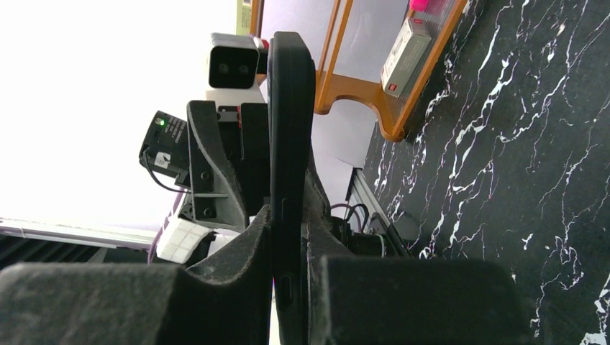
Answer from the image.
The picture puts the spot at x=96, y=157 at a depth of 76.0 centimeters.
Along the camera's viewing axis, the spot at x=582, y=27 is 24.7 centimeters out.
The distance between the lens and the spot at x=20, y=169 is 76.6 centimeters.
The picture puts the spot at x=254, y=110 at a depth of 27.9 centimeters.
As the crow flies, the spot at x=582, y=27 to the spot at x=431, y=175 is 22.9 centimeters.
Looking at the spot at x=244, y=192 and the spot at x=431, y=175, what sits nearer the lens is the spot at x=244, y=192.
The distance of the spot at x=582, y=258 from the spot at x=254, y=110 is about 27.5 centimeters.
